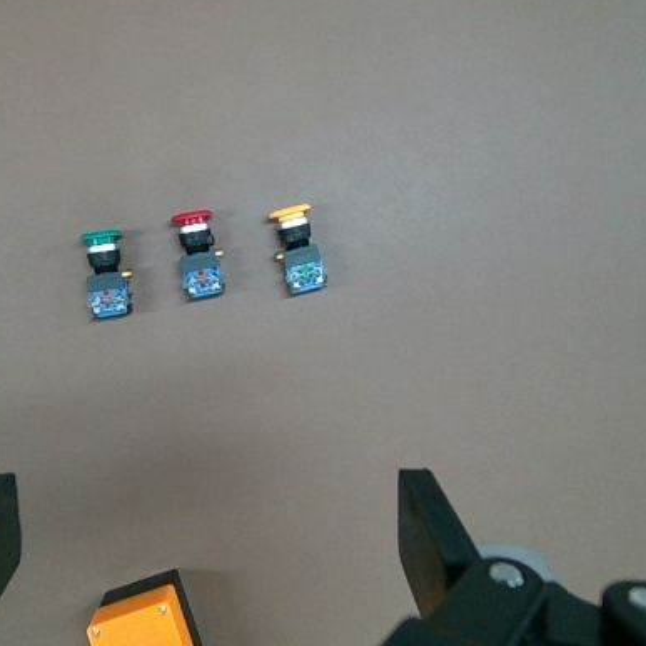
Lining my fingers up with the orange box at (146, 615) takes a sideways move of 7 cm left.
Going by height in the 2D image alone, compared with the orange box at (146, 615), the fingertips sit higher.
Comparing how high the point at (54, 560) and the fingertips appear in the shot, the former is lower.
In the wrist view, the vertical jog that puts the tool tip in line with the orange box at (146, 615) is 28 cm down.
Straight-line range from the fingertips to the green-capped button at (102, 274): 43 cm.
